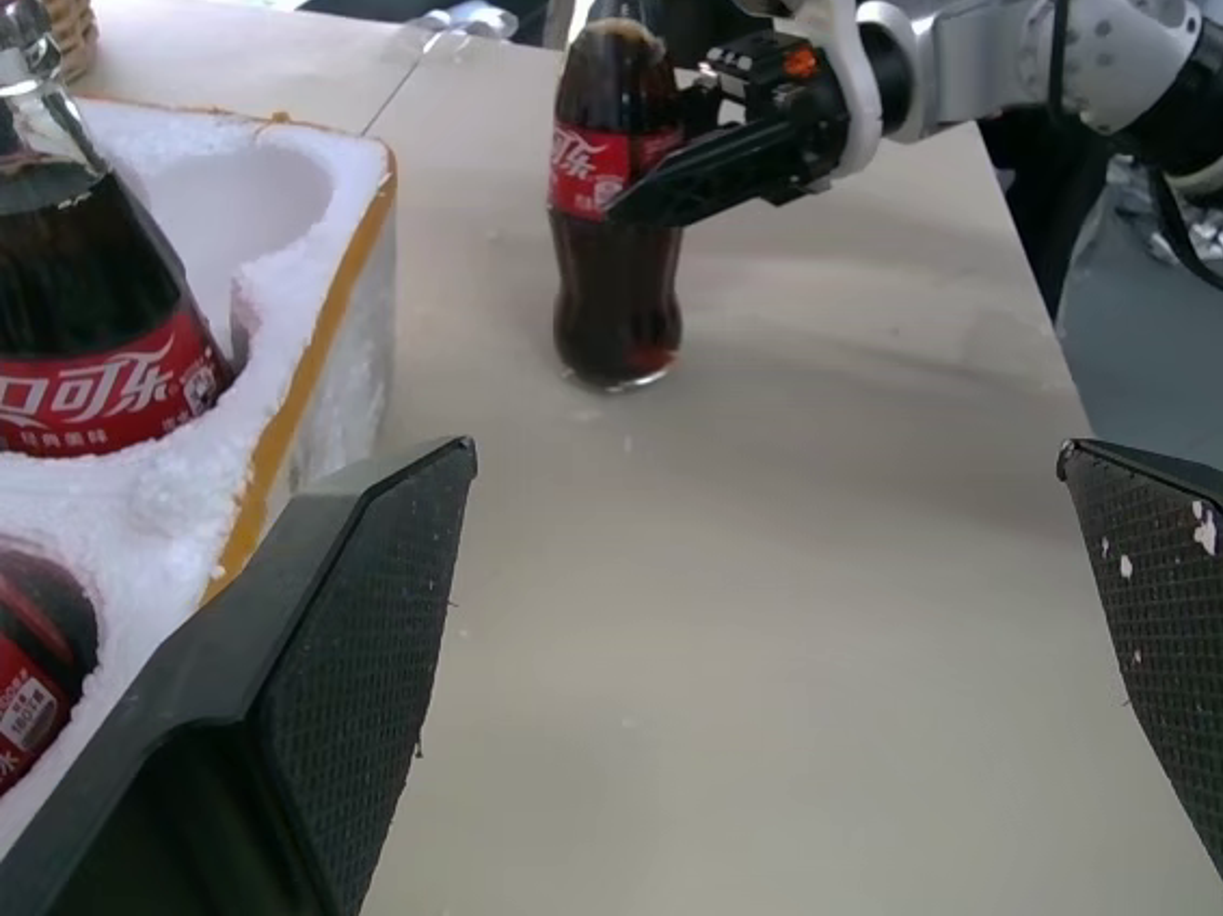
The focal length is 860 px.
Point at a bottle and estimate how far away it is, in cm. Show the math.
Location: (616, 322)
Endpoints: (554, 144), (675, 145)
Span in pixels = √((675 - 554)² + (145 - 144)²) = 121 px
Actual span ≈ 4.3 cm
Distance from the camera = focal length · actual span / span in pixels = 860 · 4.3 / 121 = 30.6 cm
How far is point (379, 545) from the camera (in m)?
0.08
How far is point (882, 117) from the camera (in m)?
0.35
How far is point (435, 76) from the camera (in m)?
0.57
